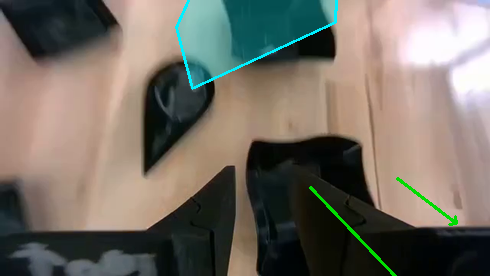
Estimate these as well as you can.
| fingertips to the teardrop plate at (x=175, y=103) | 4.2 inches |
